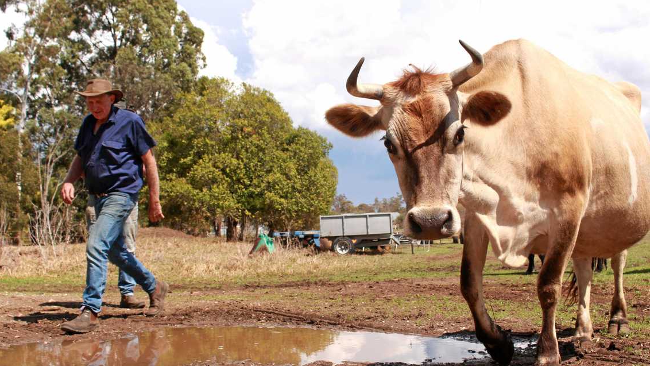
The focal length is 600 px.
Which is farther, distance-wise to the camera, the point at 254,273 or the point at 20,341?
the point at 254,273

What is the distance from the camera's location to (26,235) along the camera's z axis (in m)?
31.0

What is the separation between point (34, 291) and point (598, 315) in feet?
26.6

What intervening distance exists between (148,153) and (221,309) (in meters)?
2.04

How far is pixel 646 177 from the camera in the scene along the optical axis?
5.68m

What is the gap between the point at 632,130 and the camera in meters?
5.74

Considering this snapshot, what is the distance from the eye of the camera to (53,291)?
9.56m

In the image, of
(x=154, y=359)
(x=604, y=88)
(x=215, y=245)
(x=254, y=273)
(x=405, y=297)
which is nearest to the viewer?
(x=154, y=359)

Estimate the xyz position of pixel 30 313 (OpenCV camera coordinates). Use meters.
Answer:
(-3.31, 1.47, 6.79)

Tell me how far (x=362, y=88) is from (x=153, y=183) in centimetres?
306

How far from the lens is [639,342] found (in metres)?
5.08

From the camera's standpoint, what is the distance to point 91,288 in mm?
5911

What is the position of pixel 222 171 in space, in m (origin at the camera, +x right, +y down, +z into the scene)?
(-5.59, -0.62, 32.95)

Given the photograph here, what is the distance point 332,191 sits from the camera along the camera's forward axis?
3728 cm

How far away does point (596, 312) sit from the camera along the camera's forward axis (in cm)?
685

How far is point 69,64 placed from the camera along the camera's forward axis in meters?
37.6

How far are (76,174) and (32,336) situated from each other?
179 cm

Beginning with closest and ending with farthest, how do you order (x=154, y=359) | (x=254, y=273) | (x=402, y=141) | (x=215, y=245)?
(x=402, y=141) → (x=154, y=359) → (x=254, y=273) → (x=215, y=245)

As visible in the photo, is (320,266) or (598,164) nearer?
(598,164)

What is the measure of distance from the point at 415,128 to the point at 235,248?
20746 millimetres

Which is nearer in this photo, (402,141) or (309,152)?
(402,141)

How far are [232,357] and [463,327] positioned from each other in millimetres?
2403

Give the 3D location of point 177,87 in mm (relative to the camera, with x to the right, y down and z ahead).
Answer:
(-9528, -6178, 38985)
